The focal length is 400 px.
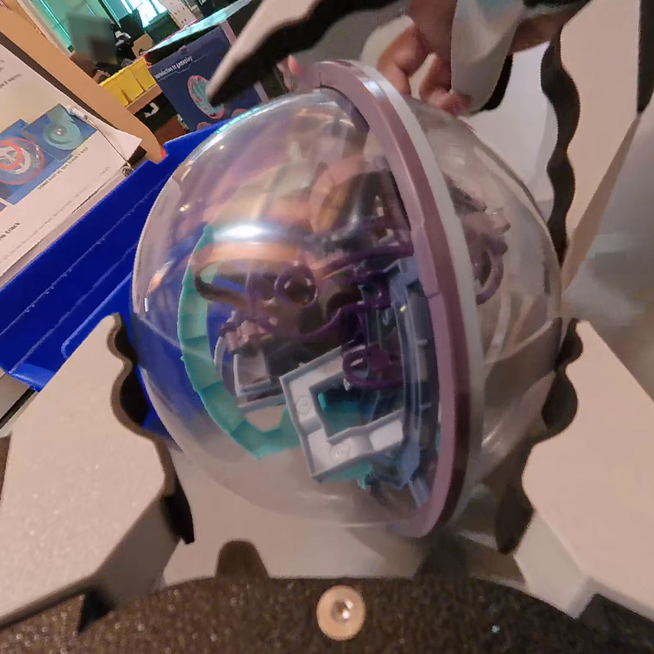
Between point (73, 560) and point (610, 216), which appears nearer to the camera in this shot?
point (73, 560)

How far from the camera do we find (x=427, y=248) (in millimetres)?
81

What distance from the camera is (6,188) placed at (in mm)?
404

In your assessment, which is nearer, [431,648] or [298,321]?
[431,648]

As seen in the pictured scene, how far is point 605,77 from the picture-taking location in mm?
134

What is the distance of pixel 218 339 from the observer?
0.349 feet

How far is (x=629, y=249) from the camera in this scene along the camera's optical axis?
21.6 centimetres

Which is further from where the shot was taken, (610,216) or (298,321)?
(610,216)

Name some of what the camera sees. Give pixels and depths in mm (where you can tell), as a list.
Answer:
- clear plastic maze ball (347, 303)
- blue plastic bin (77, 273): 406 mm

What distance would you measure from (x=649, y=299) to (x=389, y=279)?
6.94 inches

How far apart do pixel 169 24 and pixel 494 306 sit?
21.253ft

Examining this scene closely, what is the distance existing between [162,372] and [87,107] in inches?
19.11

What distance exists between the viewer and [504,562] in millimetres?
149

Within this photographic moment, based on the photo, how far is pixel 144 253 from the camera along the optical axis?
0.401ft

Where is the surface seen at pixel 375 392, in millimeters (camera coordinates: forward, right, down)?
(97, 12, 16)

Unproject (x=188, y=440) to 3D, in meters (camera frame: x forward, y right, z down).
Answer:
(0.118, -0.041, 0.034)

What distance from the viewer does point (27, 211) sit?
0.403m

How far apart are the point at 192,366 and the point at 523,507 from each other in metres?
0.086
